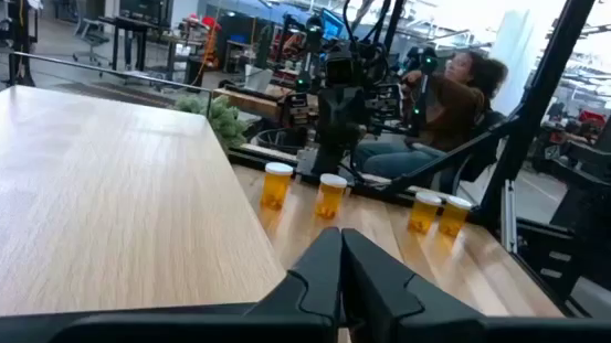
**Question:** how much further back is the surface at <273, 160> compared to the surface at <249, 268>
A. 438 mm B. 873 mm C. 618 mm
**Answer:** C

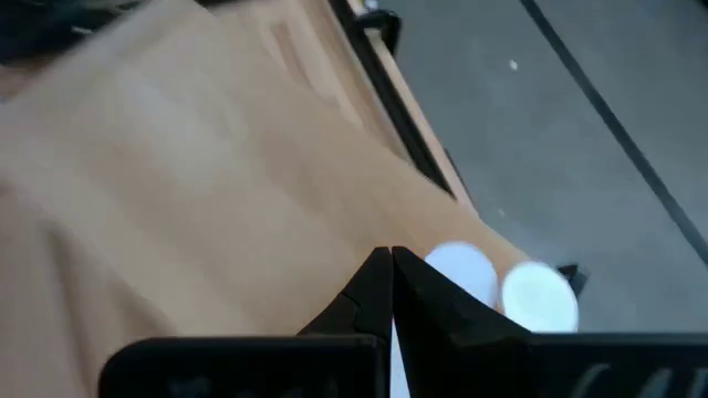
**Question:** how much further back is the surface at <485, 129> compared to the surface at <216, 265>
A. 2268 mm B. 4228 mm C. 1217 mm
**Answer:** C

